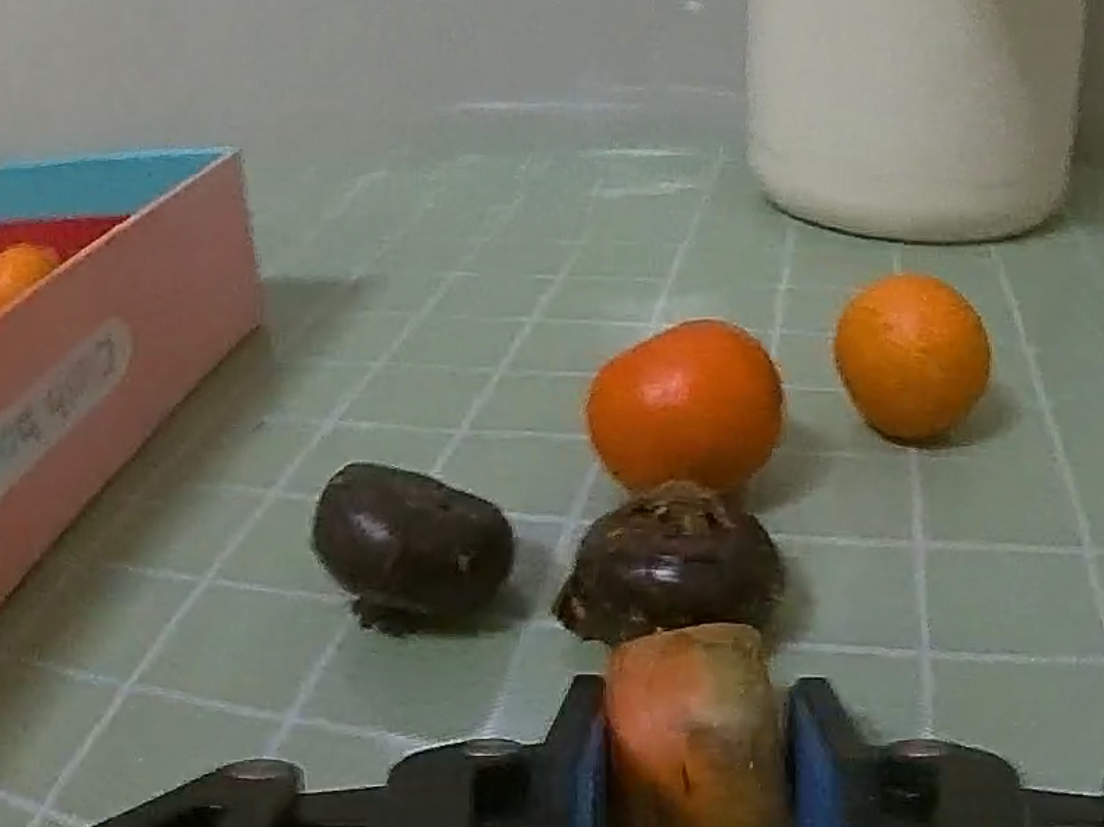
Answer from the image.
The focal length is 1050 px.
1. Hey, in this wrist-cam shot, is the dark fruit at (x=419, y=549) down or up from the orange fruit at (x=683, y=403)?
down
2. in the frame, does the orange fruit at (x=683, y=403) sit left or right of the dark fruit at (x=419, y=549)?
right
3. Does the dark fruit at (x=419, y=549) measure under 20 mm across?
no
